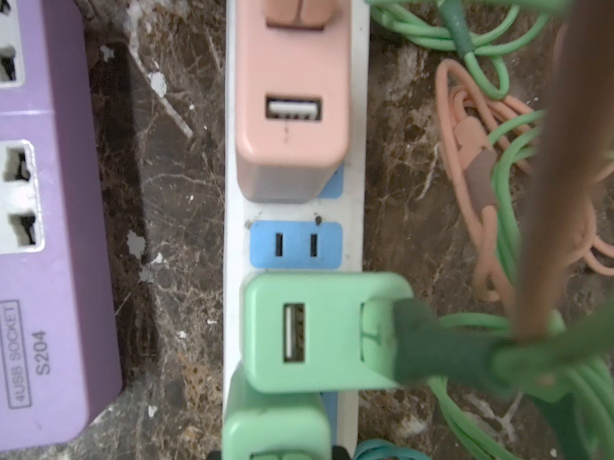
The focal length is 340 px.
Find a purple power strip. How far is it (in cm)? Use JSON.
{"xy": [26, 379], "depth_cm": 11.2}
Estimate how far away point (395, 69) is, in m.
0.15
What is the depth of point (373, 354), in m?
0.07
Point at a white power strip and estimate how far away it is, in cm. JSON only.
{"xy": [343, 208], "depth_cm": 12.1}
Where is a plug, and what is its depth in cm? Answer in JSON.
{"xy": [293, 64], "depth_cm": 7.1}
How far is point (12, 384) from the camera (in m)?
0.11
